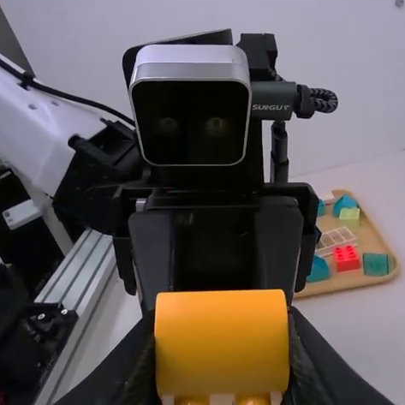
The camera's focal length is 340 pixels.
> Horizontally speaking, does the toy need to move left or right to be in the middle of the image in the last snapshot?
Left
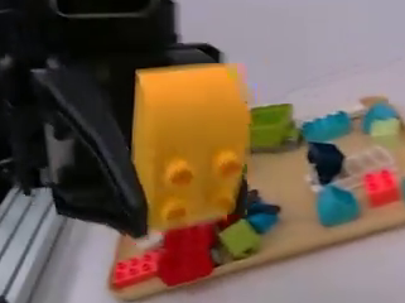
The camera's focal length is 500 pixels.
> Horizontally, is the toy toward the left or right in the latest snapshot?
Right
